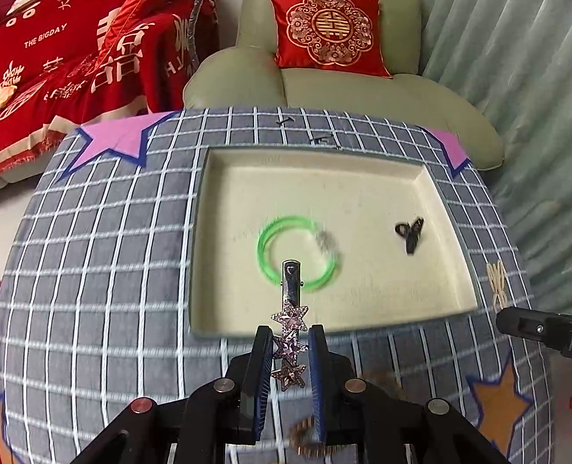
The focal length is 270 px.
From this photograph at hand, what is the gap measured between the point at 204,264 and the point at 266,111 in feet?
0.92

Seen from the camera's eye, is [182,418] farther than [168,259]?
No

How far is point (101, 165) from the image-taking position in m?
0.31

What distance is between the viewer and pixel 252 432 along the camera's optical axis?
2.20 inches

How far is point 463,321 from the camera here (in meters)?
0.25

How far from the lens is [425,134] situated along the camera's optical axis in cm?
44.2

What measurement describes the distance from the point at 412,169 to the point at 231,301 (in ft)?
0.94

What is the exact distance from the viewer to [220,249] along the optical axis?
0.26 m

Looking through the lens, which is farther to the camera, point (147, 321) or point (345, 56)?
point (345, 56)

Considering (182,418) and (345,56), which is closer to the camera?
(182,418)

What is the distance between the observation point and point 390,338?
0.751ft

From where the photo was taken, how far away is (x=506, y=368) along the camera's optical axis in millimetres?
218

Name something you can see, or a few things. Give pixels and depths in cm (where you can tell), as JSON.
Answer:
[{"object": "star hair clip", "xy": [291, 315], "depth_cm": 12.3}, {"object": "grey checked cloth", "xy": [104, 272], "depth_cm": 22.9}, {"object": "green bangle", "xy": [298, 254]}, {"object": "cream tray", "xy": [445, 311], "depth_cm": 25.0}, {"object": "green armchair", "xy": [332, 88], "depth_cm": 69.7}, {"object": "brown coil tie", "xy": [310, 440]}]

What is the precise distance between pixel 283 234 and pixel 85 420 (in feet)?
0.89

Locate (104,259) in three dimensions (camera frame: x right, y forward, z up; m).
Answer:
(-0.190, 0.236, -0.023)

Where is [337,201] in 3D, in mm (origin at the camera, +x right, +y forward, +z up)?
(59, 307, 35)

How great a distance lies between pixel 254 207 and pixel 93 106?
739mm

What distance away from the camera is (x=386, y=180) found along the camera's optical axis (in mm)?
343
